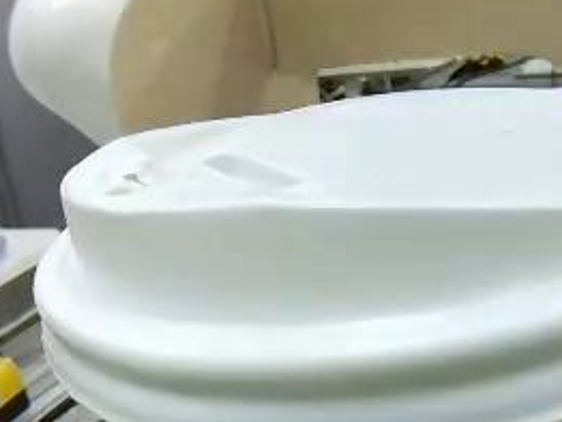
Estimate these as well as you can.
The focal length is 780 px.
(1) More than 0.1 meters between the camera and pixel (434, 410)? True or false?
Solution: False.
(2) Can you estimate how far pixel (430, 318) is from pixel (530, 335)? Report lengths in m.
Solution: 0.009 meters.
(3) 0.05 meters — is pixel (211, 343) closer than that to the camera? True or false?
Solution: False.
